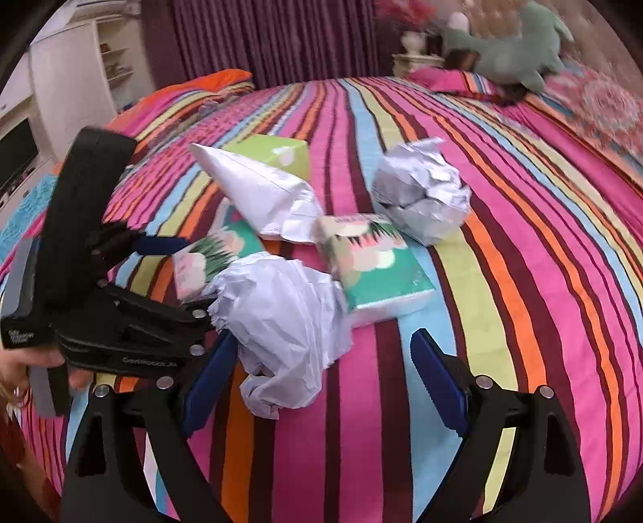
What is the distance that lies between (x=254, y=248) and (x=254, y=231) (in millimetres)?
13

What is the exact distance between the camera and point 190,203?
0.268 metres

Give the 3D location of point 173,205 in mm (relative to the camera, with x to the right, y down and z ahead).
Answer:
(-200, -79, 275)

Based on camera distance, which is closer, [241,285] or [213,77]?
[241,285]

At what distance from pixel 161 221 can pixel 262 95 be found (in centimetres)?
88.8

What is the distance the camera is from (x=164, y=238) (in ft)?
0.579

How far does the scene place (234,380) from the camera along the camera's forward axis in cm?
12.5

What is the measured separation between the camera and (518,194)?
0.211 m

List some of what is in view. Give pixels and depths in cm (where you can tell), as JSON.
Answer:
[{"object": "bed", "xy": [523, 250], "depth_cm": 15.9}, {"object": "plush toy", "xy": [519, 52]}, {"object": "paper bag", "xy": [265, 193], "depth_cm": 15.2}, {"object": "tissue pack", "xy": [374, 262], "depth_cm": 13.1}, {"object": "carton", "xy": [277, 155], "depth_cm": 21.3}, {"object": "crumpled paper ball", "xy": [285, 318], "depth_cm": 9.6}]

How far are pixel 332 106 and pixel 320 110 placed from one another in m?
0.045

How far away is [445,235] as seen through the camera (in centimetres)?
15.9

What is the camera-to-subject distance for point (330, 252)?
139 millimetres

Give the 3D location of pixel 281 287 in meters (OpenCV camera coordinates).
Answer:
(-0.018, 0.009, 0.100)

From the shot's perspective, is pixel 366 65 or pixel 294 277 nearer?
pixel 294 277

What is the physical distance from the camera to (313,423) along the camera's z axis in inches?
4.19

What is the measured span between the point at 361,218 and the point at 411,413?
0.117 meters

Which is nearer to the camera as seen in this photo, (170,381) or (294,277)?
(170,381)

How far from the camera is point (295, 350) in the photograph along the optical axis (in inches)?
3.68
